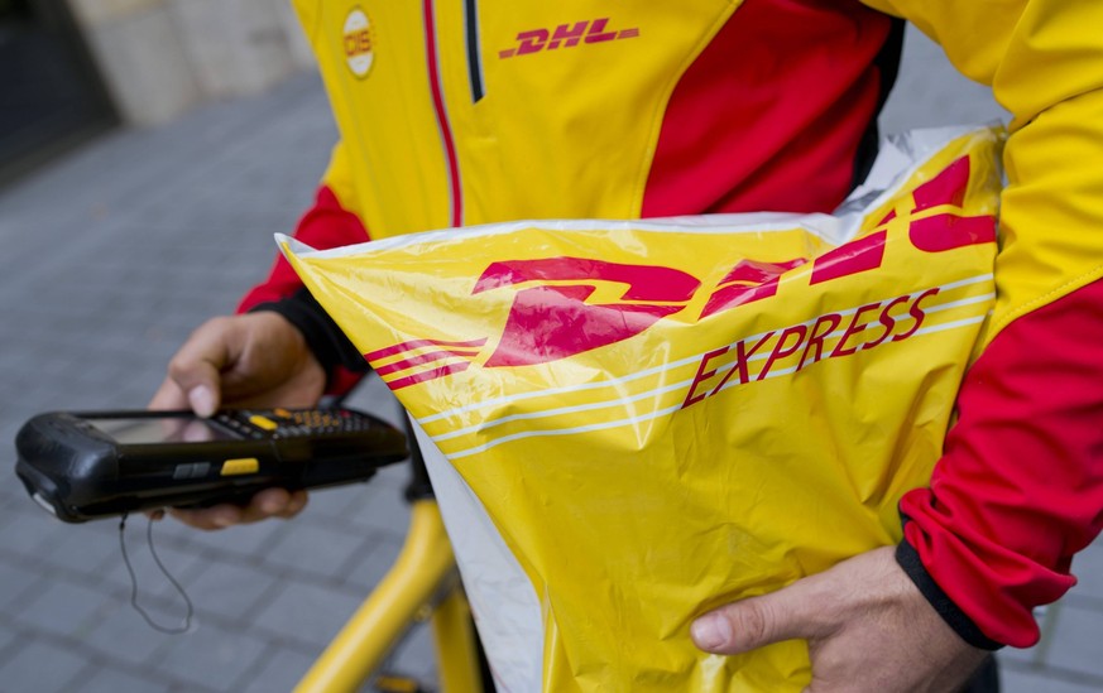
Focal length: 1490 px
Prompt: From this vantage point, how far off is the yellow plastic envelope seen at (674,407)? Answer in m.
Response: 0.690 m

